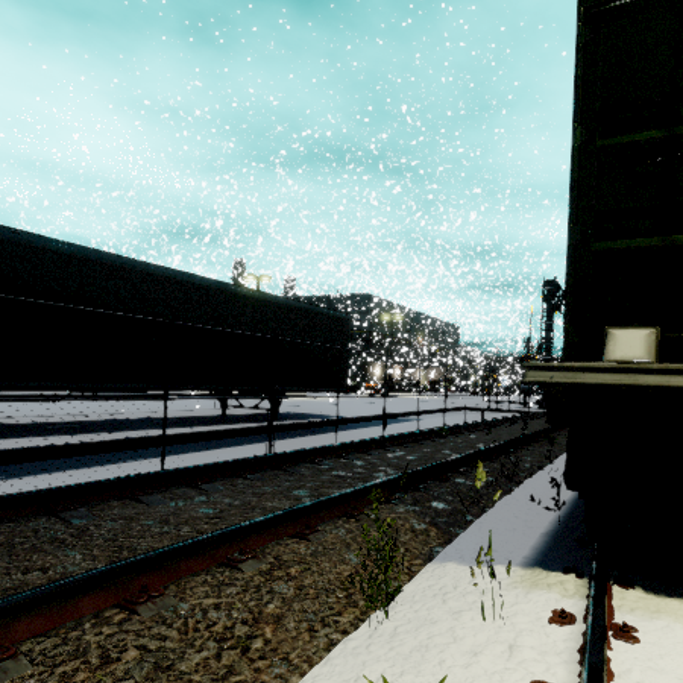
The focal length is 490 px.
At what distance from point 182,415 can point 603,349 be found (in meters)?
14.6

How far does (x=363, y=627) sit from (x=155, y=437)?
878 centimetres

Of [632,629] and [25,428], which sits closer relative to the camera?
[632,629]

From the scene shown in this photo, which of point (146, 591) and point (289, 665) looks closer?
point (289, 665)

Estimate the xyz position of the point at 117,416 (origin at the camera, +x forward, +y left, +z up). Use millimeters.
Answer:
(14466, 6208, -2223)

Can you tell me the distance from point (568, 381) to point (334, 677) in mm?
2012

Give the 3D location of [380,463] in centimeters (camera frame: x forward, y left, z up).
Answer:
(760, -65, -198)

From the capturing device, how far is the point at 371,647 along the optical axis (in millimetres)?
2307

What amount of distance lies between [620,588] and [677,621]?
42 centimetres

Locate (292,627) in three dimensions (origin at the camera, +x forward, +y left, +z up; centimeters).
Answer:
(258, 26, -157)

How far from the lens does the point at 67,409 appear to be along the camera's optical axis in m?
20.0

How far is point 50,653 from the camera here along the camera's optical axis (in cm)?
222

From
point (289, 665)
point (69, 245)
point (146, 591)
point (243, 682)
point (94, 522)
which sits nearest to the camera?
point (243, 682)

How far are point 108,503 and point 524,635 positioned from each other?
13.5ft

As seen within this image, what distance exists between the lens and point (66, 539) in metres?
3.83

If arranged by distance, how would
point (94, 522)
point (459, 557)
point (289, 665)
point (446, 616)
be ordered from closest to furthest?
point (289, 665), point (446, 616), point (459, 557), point (94, 522)

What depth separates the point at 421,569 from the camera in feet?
11.4

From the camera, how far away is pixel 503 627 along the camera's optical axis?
2299 mm

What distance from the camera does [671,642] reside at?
2.12m

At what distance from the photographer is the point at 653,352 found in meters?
2.64

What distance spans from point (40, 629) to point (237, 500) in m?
2.79

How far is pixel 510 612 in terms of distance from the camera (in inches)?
97.1

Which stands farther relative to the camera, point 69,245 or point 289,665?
point 69,245
